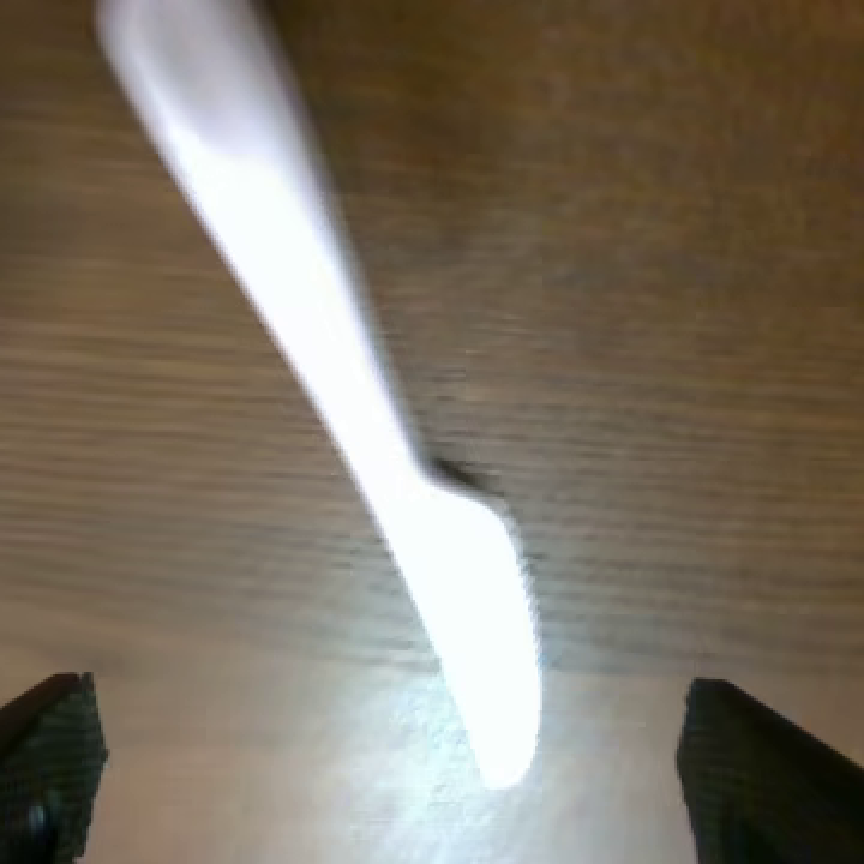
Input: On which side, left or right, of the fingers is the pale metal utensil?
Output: left
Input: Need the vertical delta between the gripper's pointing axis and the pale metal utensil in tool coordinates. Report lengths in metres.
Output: 0.075 up
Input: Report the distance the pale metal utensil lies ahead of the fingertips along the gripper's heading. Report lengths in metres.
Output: 0.066
